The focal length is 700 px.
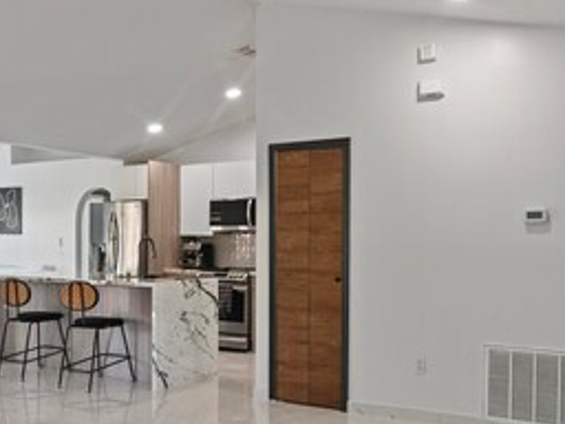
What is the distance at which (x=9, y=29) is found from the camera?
586 centimetres

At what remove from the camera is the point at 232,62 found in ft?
24.7

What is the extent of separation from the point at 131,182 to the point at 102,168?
0.96 meters

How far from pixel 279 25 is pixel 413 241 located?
214 centimetres

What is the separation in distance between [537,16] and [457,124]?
91 centimetres

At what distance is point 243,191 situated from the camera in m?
9.24

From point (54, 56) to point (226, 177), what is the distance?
10.8 feet

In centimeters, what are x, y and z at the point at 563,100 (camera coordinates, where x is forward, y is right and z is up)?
(468, 188, 74)

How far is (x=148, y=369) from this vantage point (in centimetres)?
661

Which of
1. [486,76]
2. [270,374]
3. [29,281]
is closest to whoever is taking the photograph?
[486,76]

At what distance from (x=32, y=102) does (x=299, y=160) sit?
336 cm

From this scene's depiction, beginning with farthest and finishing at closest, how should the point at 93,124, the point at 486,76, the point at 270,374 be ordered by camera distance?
the point at 93,124
the point at 270,374
the point at 486,76

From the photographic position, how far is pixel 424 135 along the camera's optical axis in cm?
521

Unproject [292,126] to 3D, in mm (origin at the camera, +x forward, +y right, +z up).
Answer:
(5840, 85, 697)

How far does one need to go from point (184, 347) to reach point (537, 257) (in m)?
3.34

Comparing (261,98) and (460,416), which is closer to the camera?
(460,416)

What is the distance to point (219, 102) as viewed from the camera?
343 inches

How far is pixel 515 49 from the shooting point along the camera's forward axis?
191 inches

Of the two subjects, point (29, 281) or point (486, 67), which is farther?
point (29, 281)

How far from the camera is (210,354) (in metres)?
6.93

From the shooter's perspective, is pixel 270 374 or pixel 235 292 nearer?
pixel 270 374

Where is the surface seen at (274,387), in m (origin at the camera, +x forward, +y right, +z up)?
(5.86, -0.06, -1.48)

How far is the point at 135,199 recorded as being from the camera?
31.7 feet
